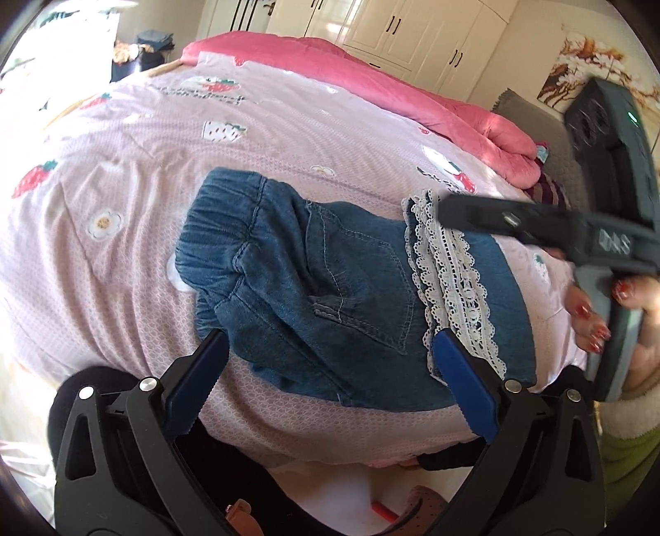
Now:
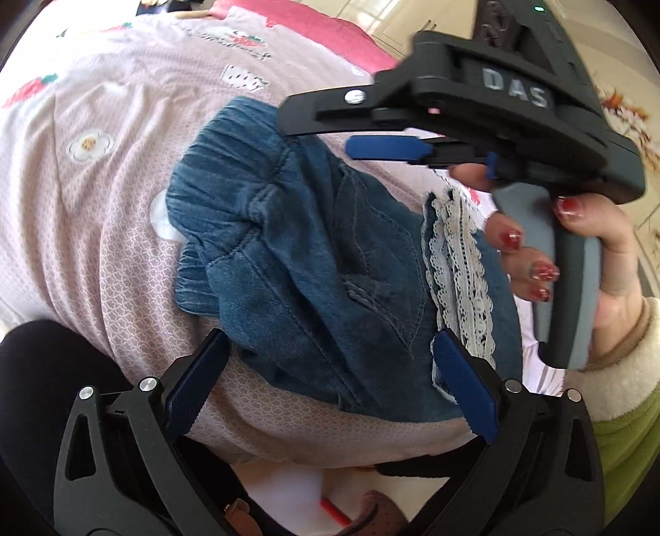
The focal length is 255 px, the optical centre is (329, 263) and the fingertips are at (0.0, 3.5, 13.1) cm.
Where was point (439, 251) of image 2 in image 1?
[425, 252]
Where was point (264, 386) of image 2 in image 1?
[277, 393]
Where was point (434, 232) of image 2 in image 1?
[417, 236]
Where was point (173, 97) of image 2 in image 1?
[164, 166]
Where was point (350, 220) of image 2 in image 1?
[320, 251]
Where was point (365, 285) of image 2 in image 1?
[330, 303]
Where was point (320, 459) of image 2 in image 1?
[346, 455]
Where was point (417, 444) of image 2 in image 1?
[437, 433]
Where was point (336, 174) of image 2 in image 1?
[303, 215]
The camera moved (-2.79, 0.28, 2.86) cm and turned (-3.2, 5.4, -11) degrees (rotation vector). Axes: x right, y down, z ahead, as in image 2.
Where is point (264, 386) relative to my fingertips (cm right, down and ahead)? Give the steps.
Match in image 1: (277, 393)
Lens distortion: too large to triangulate
Estimated depth ≈ 11.4 cm
Right of the camera ≈ -3.3 cm
Down from the camera ≈ 6.2 cm
Offset = (right, down, depth) − fingertips = (-3.3, 6.2, 11.4) − (0.0, 3.5, 13.1) = (-3.3, 2.7, -1.7) cm
Between the fingers? no
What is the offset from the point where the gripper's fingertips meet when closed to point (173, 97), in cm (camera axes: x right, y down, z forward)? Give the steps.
Match in image 1: (164, 166)
Lens distortion: too large to triangulate
Estimated depth ≈ 15.8 cm
Right of the camera ≈ -13.9 cm
Down from the camera ≈ -14.7 cm
Offset = (right, down, depth) − fingertips = (-13.9, -14.7, 15.8) − (0.0, 3.5, 13.1) = (-13.9, -18.2, 2.7) cm
Between the fingers? no
